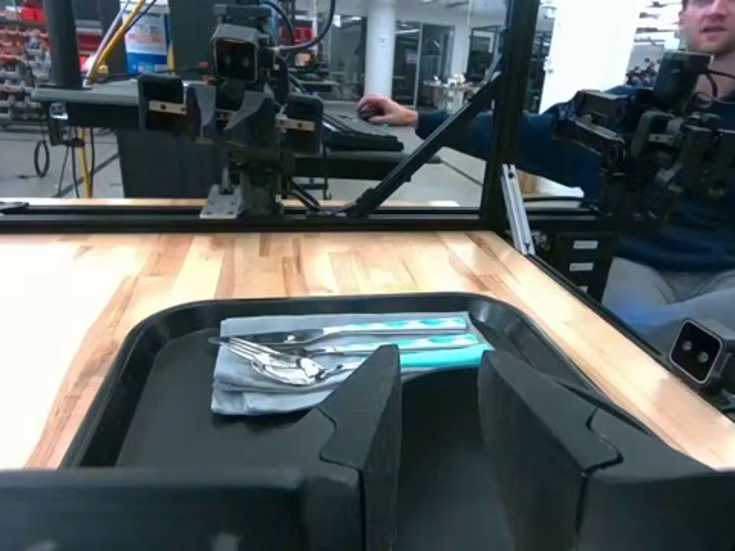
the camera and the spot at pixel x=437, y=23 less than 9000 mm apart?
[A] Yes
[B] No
A
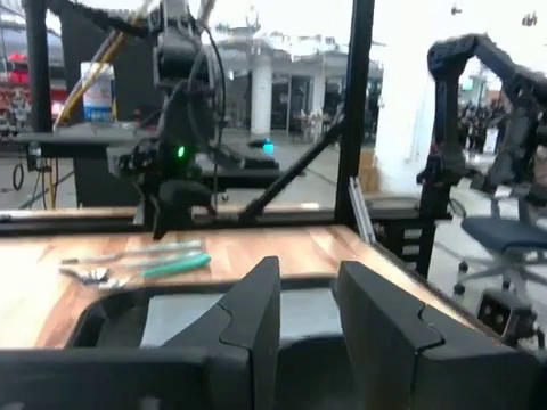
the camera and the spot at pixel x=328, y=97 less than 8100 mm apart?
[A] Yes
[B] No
A
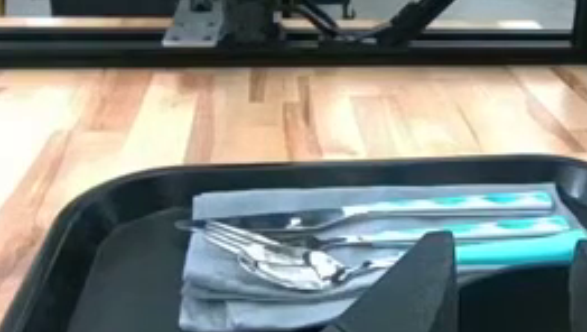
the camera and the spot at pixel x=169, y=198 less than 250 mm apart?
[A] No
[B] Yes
A
